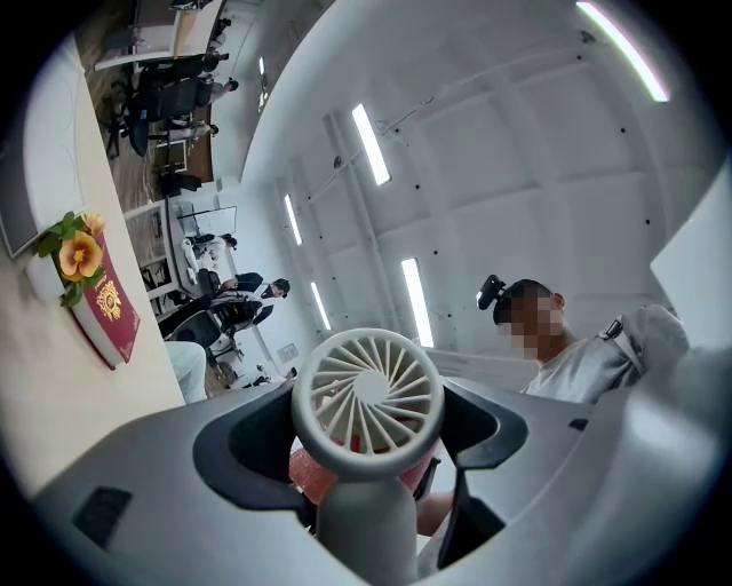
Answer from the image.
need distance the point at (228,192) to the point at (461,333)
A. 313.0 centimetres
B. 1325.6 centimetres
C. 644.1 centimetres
C.
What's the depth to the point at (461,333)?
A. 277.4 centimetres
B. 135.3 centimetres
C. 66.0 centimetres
A.
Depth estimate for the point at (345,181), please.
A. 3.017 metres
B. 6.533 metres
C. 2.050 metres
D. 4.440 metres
A.
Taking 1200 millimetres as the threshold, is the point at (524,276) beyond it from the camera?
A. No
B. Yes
B.
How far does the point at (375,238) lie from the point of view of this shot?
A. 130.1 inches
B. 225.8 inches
A.
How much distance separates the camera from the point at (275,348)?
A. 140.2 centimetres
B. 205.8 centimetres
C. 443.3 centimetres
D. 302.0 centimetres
C.
